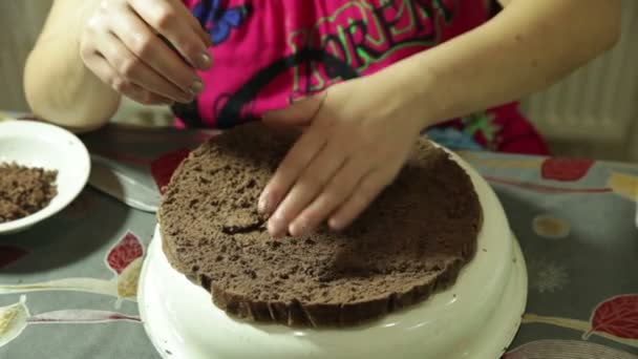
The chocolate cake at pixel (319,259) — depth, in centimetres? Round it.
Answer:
About 78 cm
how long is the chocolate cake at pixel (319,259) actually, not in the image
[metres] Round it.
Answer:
About 0.24 m
